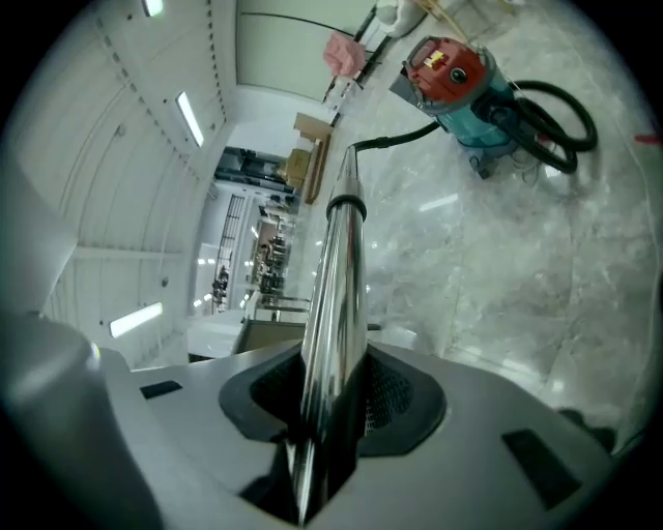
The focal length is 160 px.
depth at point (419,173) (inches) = 31
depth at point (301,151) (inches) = 160
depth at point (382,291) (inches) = 38
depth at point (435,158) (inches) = 26
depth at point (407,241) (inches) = 33
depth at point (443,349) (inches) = 20
